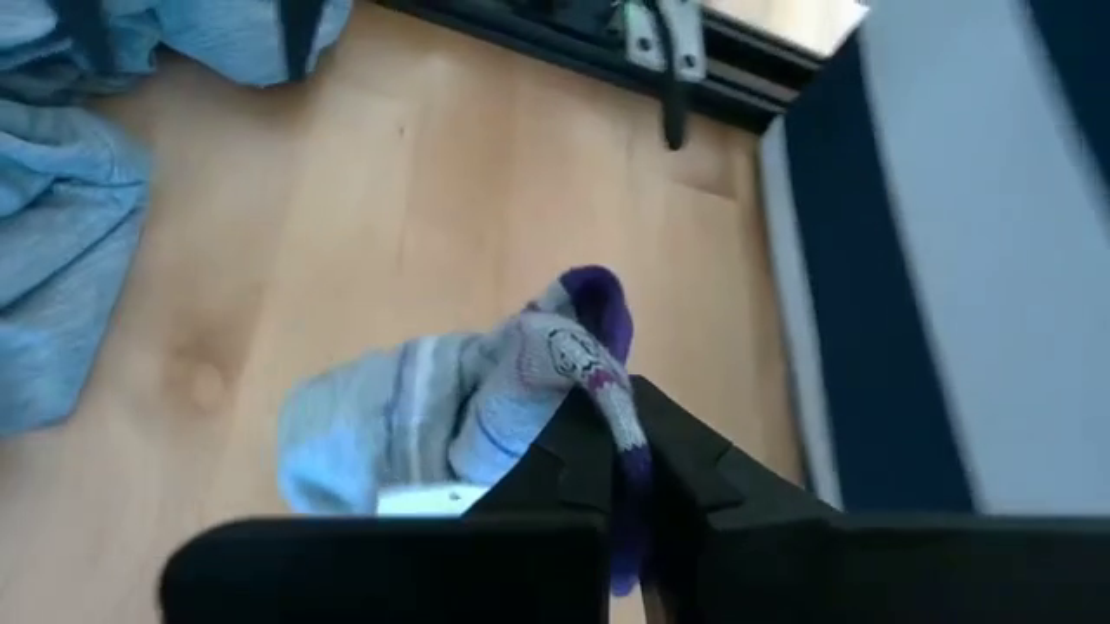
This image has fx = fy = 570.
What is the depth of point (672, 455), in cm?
7.2
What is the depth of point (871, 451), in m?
0.235
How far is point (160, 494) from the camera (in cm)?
19.2
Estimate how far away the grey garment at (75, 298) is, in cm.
20.0
